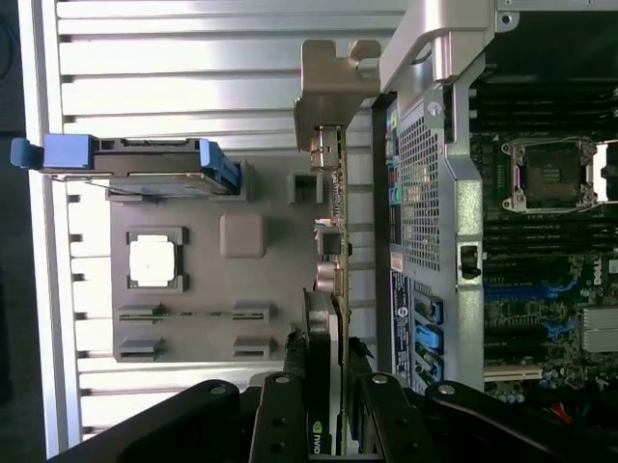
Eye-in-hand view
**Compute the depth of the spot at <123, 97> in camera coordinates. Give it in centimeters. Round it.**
~38 cm

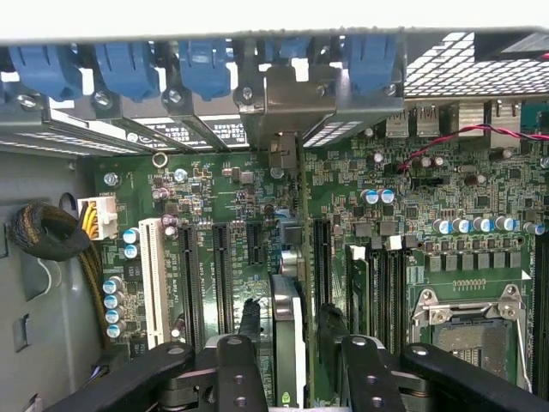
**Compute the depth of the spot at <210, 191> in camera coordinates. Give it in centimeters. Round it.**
~21 cm

